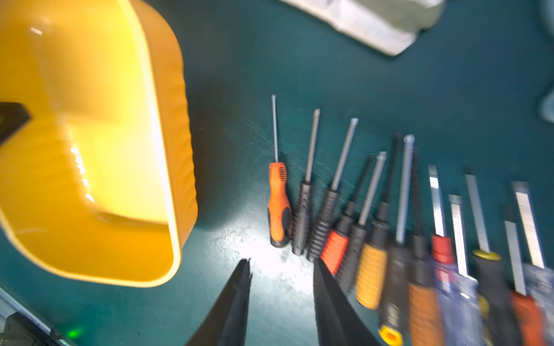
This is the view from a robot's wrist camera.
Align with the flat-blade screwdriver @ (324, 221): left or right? To bring the tool in line with the flat-blade screwdriver @ (324, 221), nudge it right.
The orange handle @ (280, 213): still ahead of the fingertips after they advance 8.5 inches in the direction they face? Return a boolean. false
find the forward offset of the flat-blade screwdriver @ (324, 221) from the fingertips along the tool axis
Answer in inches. Along the tool axis, the flat-blade screwdriver @ (324, 221) sits beyond the tool tip by 3.7 inches.
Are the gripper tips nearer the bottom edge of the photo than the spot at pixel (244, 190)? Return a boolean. True.
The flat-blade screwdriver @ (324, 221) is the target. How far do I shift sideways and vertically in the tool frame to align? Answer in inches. To center the flat-blade screwdriver @ (324, 221) on the tool axis, the gripper moves 1.9 inches to the right and 1.8 inches down.
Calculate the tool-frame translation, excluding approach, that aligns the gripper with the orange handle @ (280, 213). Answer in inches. In gripper coordinates, pointing the fingers straight at the orange handle @ (280, 213) calls for a shift of 0.1 inches to the right and 1.7 inches down.
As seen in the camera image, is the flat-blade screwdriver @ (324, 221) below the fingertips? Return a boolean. False.
